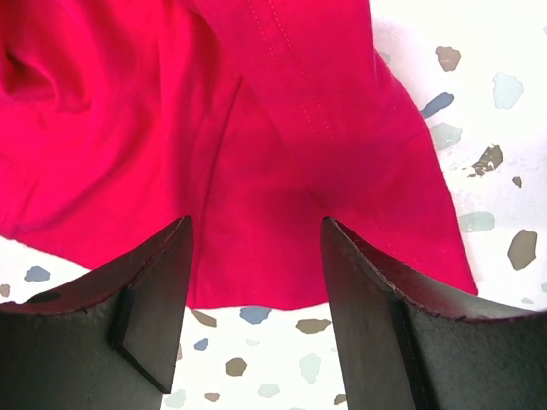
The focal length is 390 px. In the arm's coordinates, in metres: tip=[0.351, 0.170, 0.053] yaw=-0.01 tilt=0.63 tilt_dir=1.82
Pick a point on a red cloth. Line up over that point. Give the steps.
Red cloth: at (132, 85)
Where the gripper would land: (270, 197)
Gap right in the image: about -0.063 m
Gap up in the image: about 0.052 m
Image right, in the arm's axes = (cos(yaw), sin(yaw)) = (cos(-0.01), sin(-0.01)) = (1.000, -0.010)
Image up, in the arm's axes = (-sin(yaw), cos(yaw)) = (0.010, 1.000)
Move = gap right * image right + gap up * image up = -0.063 * (1.000, -0.010) + 0.052 * (0.010, 1.000) = (-0.062, 0.053) m
Goal = tip + move = (0.351, 0.170) + (-0.062, 0.053) = (0.289, 0.223) m
Distance to move = sqrt((-0.062)^2 + 0.053^2) = 0.082 m
Lined up to begin with (within 0.02 m)? 0.082 >= 0.02, so no
